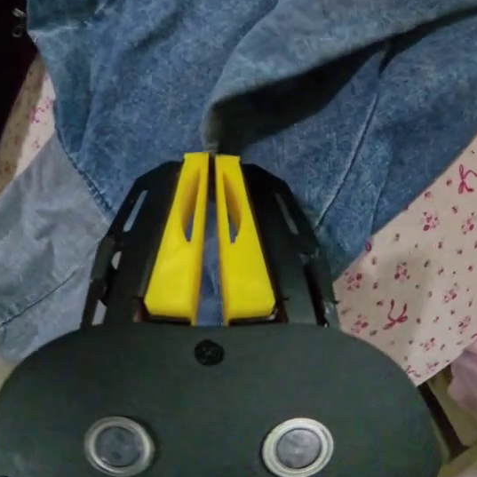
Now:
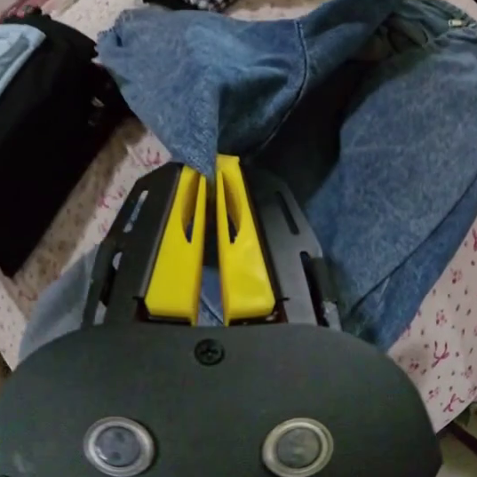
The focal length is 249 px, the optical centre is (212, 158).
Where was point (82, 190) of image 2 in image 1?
[18, 106]
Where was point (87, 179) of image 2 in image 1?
[21, 97]
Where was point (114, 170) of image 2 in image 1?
[42, 81]
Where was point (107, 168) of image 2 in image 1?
[37, 80]
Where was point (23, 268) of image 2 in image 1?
out of view
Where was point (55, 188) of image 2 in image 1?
out of view
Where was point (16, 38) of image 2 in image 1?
out of view
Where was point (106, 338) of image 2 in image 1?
on the gripper
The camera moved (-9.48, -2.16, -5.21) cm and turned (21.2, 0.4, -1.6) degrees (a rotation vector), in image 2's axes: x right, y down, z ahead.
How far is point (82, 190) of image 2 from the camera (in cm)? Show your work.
Match in image 1: (18, 106)
Lens distortion: too large to triangulate
Depth by eye ≈ 38.9 cm
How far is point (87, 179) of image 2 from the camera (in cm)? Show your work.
Match in image 1: (21, 97)
Lens distortion: too large to triangulate
Depth by eye ≈ 39.4 cm
